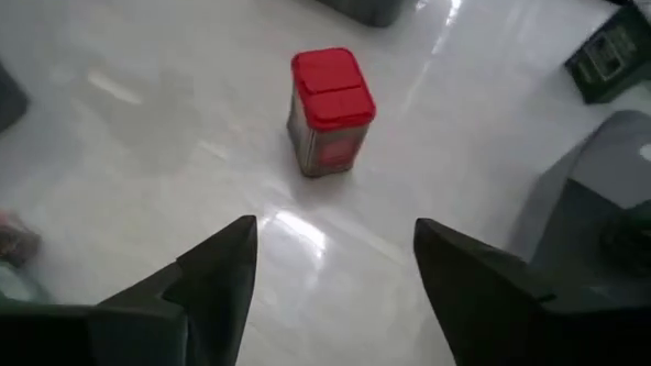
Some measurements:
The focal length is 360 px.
Considering only straight-line distance, is the red boxy spice tin at <332, 113> more than 6 cm from the gripper's fingertips?
(A) Yes
(B) No
Answer:
A
what vertical direction in the picture gets the gripper away from the red lid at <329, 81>, down or up?
(A) up
(B) down
Answer:
B
Does a forward move of 9 cm take the gripper's fingertips past the red lid?
(A) Yes
(B) No
Answer:
B
